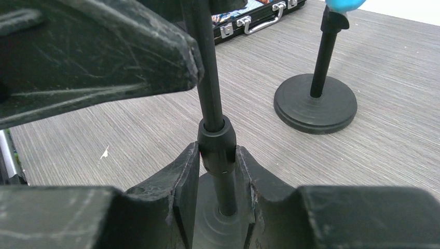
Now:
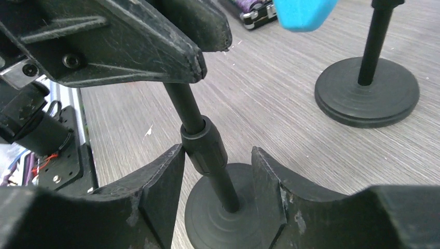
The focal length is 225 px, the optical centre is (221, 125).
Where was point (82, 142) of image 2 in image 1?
[11, 174]
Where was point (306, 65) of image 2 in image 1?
[262, 81]
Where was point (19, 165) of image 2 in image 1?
out of view
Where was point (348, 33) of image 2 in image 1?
[293, 54]
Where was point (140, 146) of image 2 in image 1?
[95, 170]
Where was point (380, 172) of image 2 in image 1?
[340, 171]
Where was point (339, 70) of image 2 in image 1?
[293, 85]
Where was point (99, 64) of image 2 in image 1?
moved
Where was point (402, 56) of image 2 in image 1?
[338, 74]
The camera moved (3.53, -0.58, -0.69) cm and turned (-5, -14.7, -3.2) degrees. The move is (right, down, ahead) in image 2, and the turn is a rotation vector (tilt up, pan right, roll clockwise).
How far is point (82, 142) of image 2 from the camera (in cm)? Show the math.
Match in image 1: (11, 174)
Lens distortion: small
With the camera's turn undone = (11, 174) rotated by (5, 14.7, 3.2) degrees = (100, 139)
Shift in x = 100 − 82 = 18 px
Pixels from centre = 100 − 221 = -121 px
Depth = (focal length × move right − pixels from centre × move ahead) / shift = (225 × 3.53 − (-121) × (-0.69)) / 18 = (794.25 − 83.49) / 18 = 710.76 / 18 = 39.5 cm
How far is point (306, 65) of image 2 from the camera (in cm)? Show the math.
Match in image 1: (262, 81)
Lens distortion: small
With the camera's turn undone = (262, 81) rotated by (5, 14.7, 3.2) degrees = (331, 60)
Shift in x = 331 − 306 = 25 px
Pixels from centre = 331 − 221 = 110 px
Depth = (focal length × move right − pixels from centre × move ahead) / shift = (225 × 3.53 − 110 × (-0.69)) / 25 = (794.25 − (-75.9)) / 25 = 870.15 / 25 = 34.8 cm
